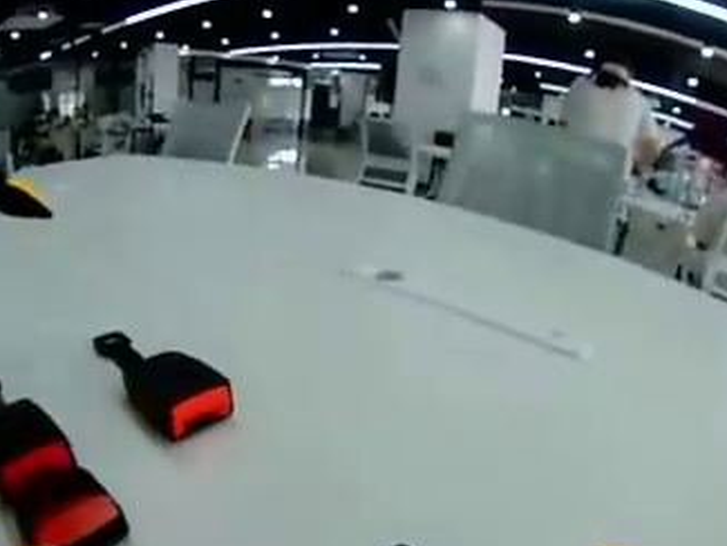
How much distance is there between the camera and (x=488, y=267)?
69.7 cm

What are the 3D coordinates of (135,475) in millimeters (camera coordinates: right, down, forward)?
(-127, 111, 224)

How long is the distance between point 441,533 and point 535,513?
0.211ft

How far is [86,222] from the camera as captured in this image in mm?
715

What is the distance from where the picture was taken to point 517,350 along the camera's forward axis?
17.46 inches

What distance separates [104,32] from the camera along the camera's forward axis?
5.421 metres

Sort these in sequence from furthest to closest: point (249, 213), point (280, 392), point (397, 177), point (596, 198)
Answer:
point (397, 177) → point (596, 198) → point (249, 213) → point (280, 392)

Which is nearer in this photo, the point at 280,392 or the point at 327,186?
the point at 280,392

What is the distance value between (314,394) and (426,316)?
0.193 meters

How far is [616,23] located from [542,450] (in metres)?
5.682

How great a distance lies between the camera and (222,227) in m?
0.727

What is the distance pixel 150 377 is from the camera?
27.1 cm

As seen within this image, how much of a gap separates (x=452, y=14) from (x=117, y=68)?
14.836 ft

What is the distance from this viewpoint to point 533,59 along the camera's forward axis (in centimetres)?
570.8

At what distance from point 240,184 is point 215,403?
931mm

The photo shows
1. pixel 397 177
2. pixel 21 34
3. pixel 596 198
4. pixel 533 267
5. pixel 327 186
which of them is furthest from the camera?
pixel 21 34

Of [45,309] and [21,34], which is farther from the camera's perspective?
[21,34]

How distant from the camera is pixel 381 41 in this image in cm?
619.5

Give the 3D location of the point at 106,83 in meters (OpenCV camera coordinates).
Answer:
(-3.464, -2.834, 5.604)

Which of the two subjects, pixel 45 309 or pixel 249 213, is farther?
pixel 249 213

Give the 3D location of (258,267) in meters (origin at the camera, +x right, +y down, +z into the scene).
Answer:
(-0.127, -0.008, 0.568)

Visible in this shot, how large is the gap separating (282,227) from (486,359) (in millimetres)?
451

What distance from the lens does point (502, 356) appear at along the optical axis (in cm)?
42.7
